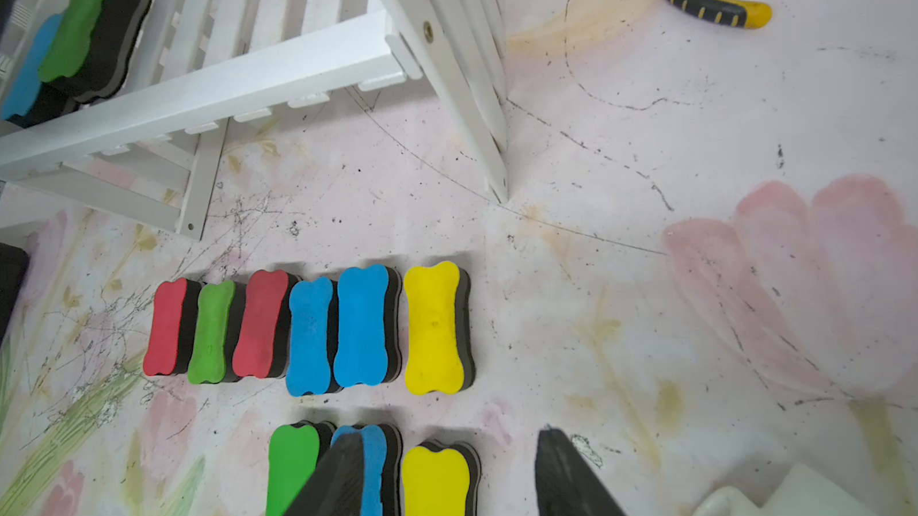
left or right the red eraser seen at (261, 357) ... Left.
the blue eraser seen at (368, 357) left-right relation to gripper ... Left.
lateral move to align with the yellow-topped eraser seen at (437, 287) ... Left 6 millimetres.
the blue eraser seen at (368, 357) observed depth ... 239 millimetres.
